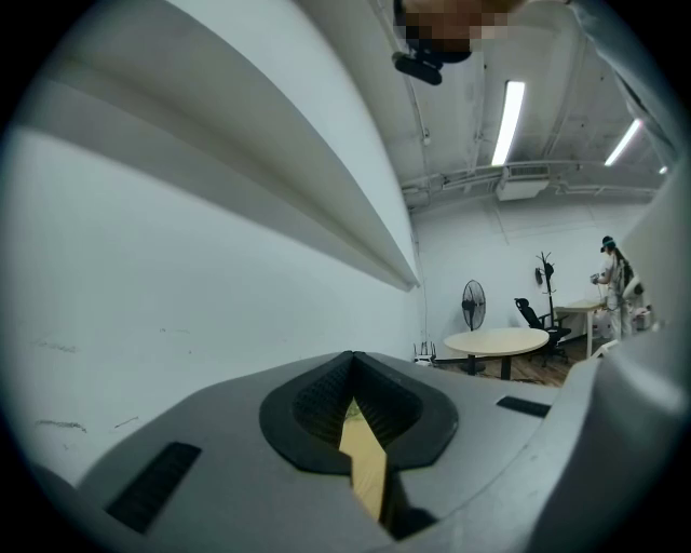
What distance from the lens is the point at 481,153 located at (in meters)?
1.783

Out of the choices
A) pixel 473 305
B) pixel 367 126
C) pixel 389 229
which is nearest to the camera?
pixel 389 229

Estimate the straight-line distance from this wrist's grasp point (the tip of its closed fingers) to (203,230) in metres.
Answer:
0.281

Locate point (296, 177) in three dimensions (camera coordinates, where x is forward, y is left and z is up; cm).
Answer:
(36.9, 13.1, 24.6)

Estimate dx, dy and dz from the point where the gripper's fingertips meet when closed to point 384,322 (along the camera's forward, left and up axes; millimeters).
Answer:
(917, -234, -264)

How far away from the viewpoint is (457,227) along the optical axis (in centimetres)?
272.4

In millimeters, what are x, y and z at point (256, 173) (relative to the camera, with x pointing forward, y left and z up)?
(298, 201, 222)

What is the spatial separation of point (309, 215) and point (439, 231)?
3.155 meters

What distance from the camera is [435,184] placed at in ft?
7.831

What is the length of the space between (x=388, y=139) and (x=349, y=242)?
1.833 meters

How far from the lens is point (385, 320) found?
106.1 cm

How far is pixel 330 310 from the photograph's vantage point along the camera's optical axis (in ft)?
1.666

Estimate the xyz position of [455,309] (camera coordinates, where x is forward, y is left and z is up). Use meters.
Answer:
(2.518, -1.875, -0.621)

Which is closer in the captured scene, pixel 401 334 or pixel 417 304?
pixel 401 334

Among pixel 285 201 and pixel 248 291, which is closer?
pixel 248 291

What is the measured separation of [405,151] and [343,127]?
1.976 meters

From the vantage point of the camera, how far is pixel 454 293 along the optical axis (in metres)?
2.577

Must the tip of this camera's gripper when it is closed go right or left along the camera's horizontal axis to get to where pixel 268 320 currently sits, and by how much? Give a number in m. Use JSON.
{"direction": "left", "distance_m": 0.167}

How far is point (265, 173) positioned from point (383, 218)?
0.471 meters

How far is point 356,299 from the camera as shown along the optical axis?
0.693 metres

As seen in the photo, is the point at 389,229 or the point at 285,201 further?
the point at 389,229

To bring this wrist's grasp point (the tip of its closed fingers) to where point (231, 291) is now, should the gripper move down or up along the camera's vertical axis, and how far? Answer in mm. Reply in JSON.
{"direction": "up", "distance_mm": 25}

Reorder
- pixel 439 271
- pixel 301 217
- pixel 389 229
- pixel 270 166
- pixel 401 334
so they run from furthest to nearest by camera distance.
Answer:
pixel 439 271 → pixel 401 334 → pixel 389 229 → pixel 301 217 → pixel 270 166

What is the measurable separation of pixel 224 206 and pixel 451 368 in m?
3.305

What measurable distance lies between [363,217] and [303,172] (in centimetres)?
28.2

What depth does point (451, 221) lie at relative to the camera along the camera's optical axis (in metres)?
2.788

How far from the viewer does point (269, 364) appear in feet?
0.921
